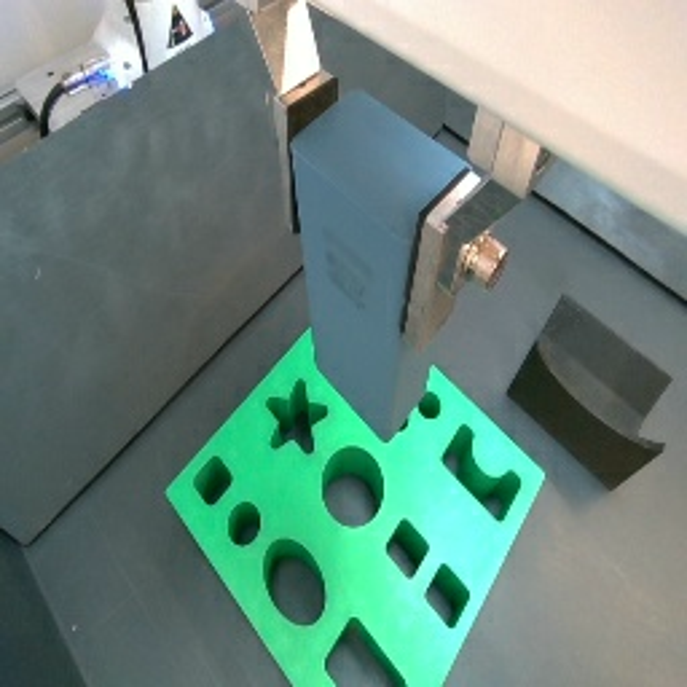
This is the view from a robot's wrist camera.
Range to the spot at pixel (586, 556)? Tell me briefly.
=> It's about 37.7 cm away.
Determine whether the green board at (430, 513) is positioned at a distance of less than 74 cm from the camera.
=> Yes.
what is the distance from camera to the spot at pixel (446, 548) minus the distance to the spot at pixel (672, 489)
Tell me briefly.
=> -7.5 cm, approximately.
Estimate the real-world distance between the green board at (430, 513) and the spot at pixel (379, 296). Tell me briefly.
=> approx 23.7 cm
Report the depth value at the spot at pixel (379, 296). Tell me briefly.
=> 14.4 cm or so.
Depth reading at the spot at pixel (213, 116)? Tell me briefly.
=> Maybe 35.7 cm.
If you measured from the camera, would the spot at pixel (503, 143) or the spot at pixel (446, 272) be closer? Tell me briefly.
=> The spot at pixel (503, 143) sits closer.
